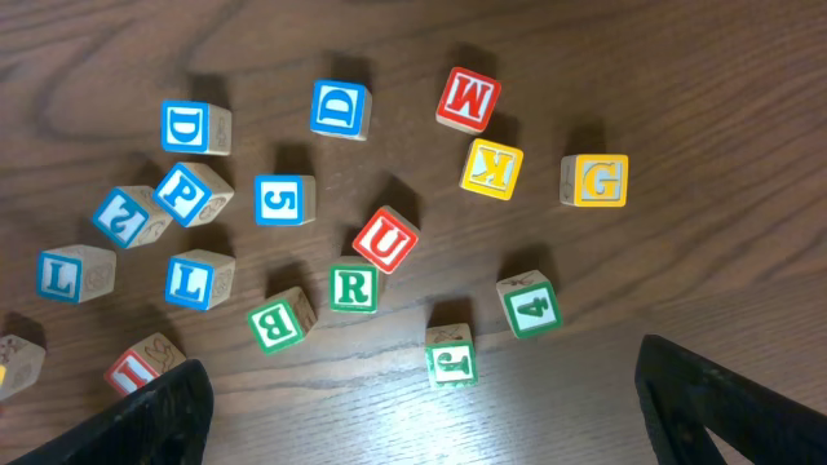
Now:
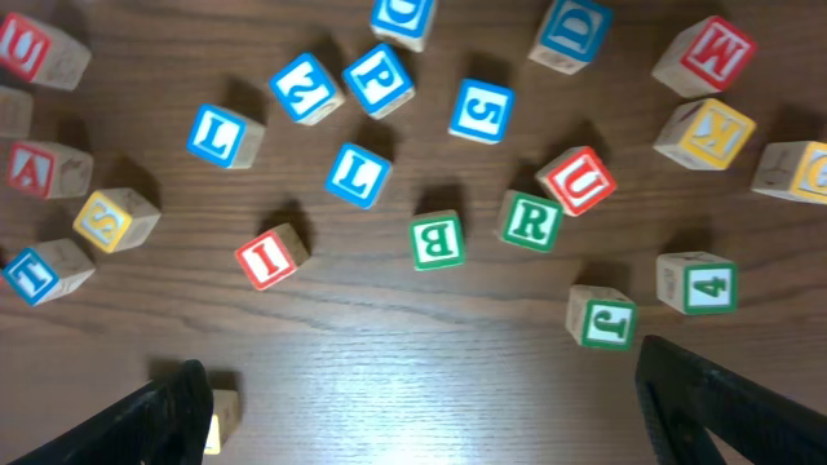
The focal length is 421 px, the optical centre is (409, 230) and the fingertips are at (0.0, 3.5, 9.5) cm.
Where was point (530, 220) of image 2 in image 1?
[351, 287]
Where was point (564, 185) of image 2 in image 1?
[370, 248]
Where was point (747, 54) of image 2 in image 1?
[495, 93]
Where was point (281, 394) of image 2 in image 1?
out of view
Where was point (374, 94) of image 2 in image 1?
[183, 209]
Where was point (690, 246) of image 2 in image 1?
[521, 267]
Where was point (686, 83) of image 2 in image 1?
[459, 126]
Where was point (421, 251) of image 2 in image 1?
[264, 337]
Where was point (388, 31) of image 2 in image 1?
[180, 150]
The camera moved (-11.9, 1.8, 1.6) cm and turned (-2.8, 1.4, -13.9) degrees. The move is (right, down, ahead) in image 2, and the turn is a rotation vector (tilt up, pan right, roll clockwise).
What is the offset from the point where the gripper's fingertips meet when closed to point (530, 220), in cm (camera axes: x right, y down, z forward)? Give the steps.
Match in image 1: (351, 287)
Lens distortion: small
Without the rotation = (351, 287) rotated by (2.8, -1.4, 13.9) degrees = (331, 250)
Parallax in x = 331 - 530 = -199 px
Pixels from centre = 331 - 409 = -78 px
Depth = (focal length * move right - pixels from centre * move ahead) / parallax = (421 * (-11.9) - (-78) * 1.6) / (-199) = (-5009.9 - (-124.8)) / (-199) = -4885.1 / (-199) = 24.5 cm
Right of the camera = (x - centre x) * depth / focal length = (530 - 409) * 24.5 / 421 = 7.0 cm
Down from the camera = (y - centre y) * depth / focal length = (220 - 230) * 24.5 / 421 = -0.6 cm
From the fingertips = (right, down, depth) - fingertips = (7.0, -0.6, 24.5) - (0.0, 3.5, 9.5) = (7.0, -4.1, 15.0) cm
Between the fingers? no
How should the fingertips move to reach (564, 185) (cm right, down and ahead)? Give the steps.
Match in image 1: (370, 248)
Lens distortion: small
Without the rotation = (370, 248) rotated by (2.8, -1.4, 13.9) degrees = (359, 216)
Parallax in x = 359 - 564 = -205 px
Pixels from centre = 359 - 409 = -50 px
Depth = (focal length * move right - pixels from centre * move ahead) / parallax = (421 * (-11.9) - (-50) * 1.6) / (-205) = (-5009.9 - (-80)) / (-205) = -4929.9 / (-205) = 24.0 cm
Right of the camera = (x - centre x) * depth / focal length = (564 - 409) * 24.0 / 421 = 8.8 cm
Down from the camera = (y - centre y) * depth / focal length = (185 - 230) * 24.0 / 421 = -2.6 cm
From the fingertips = (right, down, depth) - fingertips = (8.8, -2.6, 24.0) - (0.0, 3.5, 9.5) = (8.8, -6.1, 14.5) cm
Between the fingers? no
